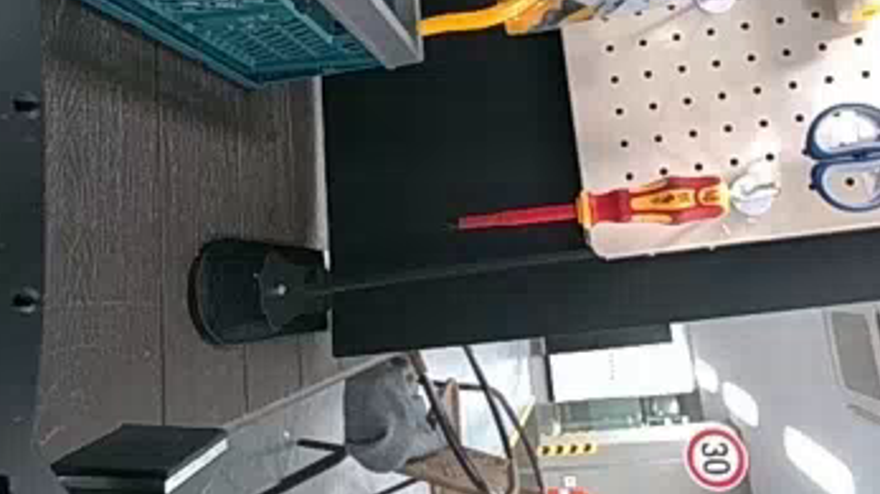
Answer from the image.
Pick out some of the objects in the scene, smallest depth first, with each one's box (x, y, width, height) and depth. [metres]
- red screwdriver: [456, 177, 274, 54], 0.363 m
- round speed limit sign: [685, 428, 63, 63], 3.976 m

